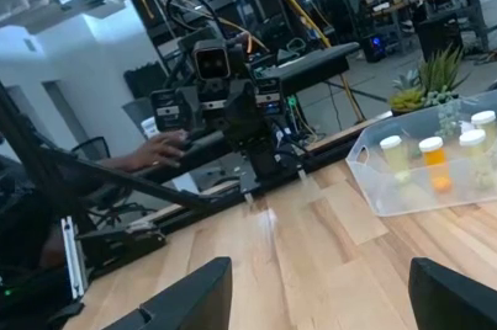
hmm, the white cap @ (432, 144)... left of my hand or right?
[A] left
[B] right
B
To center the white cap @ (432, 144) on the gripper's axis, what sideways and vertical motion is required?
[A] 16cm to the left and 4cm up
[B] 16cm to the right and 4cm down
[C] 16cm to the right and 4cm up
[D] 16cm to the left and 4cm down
B
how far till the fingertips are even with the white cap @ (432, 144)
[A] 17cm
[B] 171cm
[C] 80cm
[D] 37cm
D
